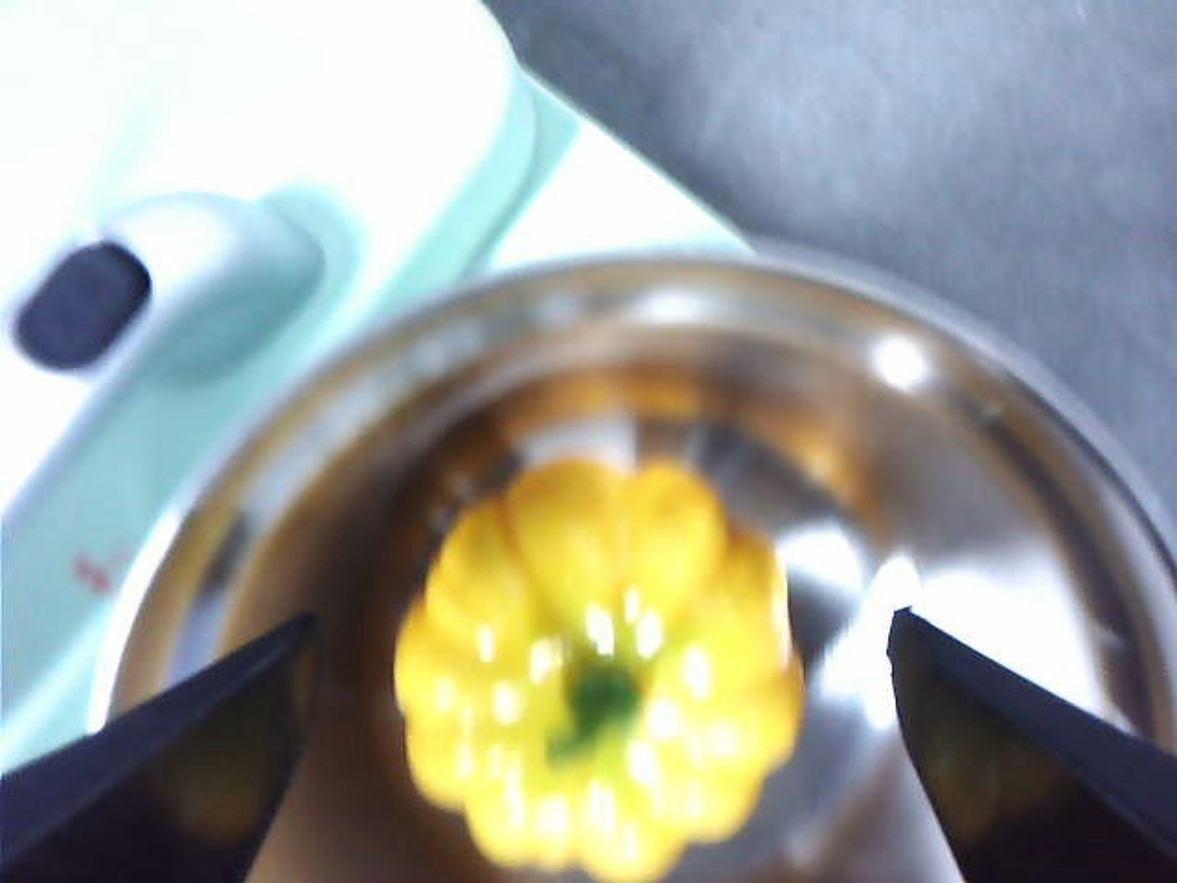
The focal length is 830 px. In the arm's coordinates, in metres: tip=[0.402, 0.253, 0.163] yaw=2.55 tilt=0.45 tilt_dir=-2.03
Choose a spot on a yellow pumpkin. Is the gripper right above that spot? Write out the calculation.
Yellow pumpkin: at (600, 663)
Where the gripper would land: (615, 619)
Offset right in the image ~ -0.003 m
Offset up in the image ~ -0.008 m
Image right, in the arm's axes = (cos(yaw), sin(yaw)) = (cos(2.55), sin(2.55)) = (-0.830, 0.558)
Image up, in the arm's axes = (-sin(yaw), cos(yaw)) = (-0.558, -0.830)
Move = offset right * image right + offset up * image up = -0.003 * (-0.830, 0.558) + (-0.008) * (-0.558, -0.830) = (0.007, 0.005) m
Goal = tip + move = (0.402, 0.253) + (0.007, 0.005) = (0.409, 0.258) m
Distance to move = sqrt(0.007**2 + 0.005**2) = 0.009 m
Lined up (within 0.02 m)? 0.009 < 0.02, so yes
